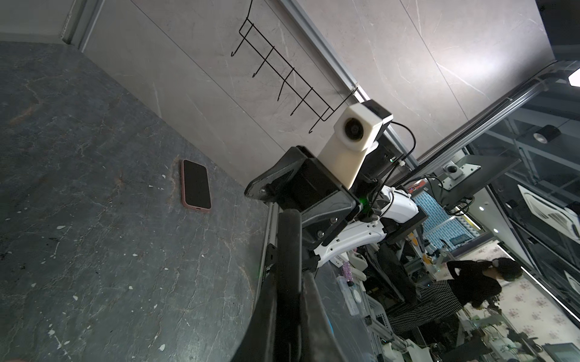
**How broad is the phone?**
The physical width of the phone comes out to 7.1 centimetres.

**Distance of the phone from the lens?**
In camera coordinates, the phone has a depth of 51.9 centimetres.

